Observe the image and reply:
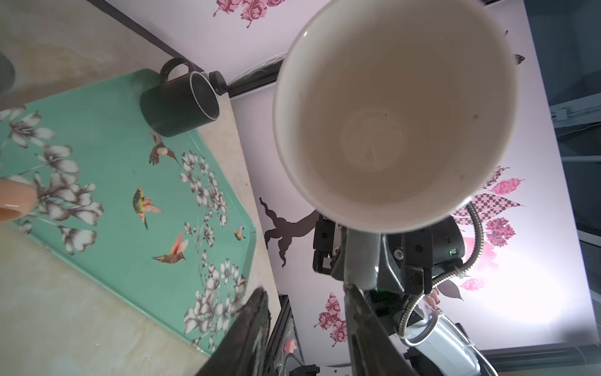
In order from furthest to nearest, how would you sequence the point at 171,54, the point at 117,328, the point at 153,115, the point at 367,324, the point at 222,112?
the point at 222,112, the point at 171,54, the point at 153,115, the point at 117,328, the point at 367,324

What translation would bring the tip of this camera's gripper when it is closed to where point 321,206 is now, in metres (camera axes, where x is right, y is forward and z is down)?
(0.008, -0.013, -0.041)

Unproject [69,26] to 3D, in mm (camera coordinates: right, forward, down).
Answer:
(-305, 270, -184)

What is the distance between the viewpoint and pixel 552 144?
61.9cm

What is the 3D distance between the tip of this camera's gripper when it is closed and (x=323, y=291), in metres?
0.745

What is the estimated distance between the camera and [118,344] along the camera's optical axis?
9.62 inches

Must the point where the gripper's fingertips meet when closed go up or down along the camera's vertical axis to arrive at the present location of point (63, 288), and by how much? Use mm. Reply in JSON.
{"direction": "down", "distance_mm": 53}

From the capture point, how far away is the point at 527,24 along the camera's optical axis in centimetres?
61.9

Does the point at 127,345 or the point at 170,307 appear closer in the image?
the point at 127,345

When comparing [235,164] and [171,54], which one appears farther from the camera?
[235,164]

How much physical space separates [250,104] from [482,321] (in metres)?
1.033

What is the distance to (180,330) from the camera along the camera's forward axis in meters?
0.322

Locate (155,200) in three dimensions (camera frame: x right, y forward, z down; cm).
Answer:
(-23.5, 33.0, 3.1)

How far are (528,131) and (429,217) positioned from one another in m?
0.855

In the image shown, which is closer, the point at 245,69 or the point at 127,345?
the point at 127,345

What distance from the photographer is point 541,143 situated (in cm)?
62.4

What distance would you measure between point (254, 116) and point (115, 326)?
0.644 meters

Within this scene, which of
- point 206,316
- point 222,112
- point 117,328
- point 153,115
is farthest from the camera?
point 222,112

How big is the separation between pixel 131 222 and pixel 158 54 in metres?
0.320

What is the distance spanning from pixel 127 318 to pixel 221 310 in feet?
0.612

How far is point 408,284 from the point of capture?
0.166 meters

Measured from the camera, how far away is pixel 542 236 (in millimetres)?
633

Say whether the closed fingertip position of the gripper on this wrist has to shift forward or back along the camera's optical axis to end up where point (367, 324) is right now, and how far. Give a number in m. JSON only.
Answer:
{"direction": "back", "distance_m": 0.021}

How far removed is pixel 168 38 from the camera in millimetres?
471

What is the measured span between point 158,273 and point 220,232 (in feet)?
0.557

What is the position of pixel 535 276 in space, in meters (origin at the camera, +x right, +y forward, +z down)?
(0.709, 0.641, 0.280)

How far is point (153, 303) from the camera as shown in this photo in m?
0.291
